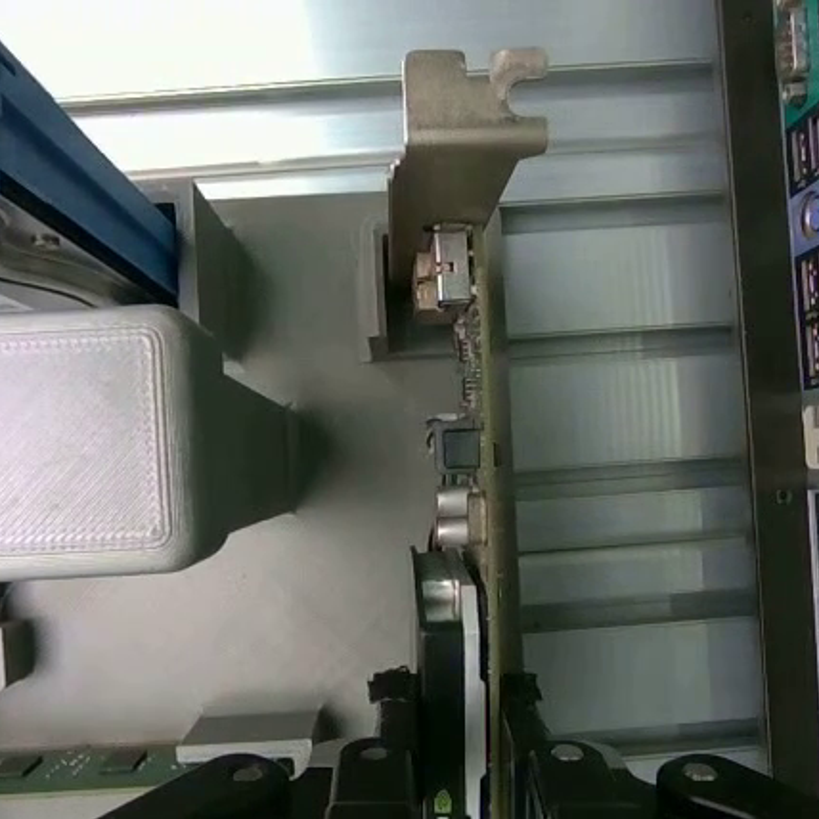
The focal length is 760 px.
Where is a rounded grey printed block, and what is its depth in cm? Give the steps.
Pixel: (66, 441)
Endpoints: (108, 310), (127, 575)
Size in the image = √((127 - 108)² + (575 - 310)²) = 266 px
Real size ≈ 2.8 cm
Distance = focal length · real size / size in the image = 760 · 2.8 / 266 = 8.0 cm
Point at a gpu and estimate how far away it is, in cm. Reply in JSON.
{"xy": [467, 634], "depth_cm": 14.0}
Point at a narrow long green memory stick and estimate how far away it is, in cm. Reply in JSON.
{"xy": [0, 772], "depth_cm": 20.0}
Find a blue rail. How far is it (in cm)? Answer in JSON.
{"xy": [39, 134], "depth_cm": 11.1}
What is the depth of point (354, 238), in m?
0.220
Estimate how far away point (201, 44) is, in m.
0.223
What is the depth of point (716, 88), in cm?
21.6
